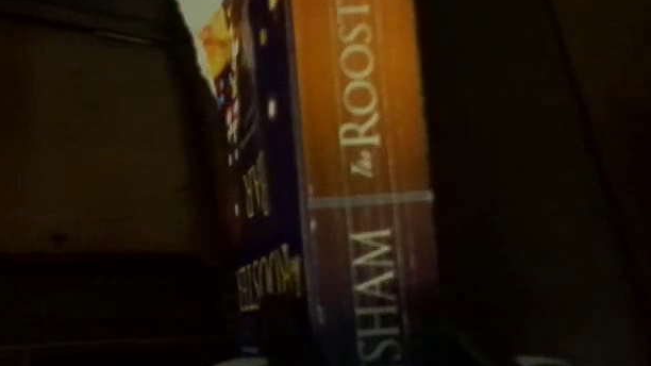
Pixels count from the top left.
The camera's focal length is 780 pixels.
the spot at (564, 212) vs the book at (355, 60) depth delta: 159 mm.
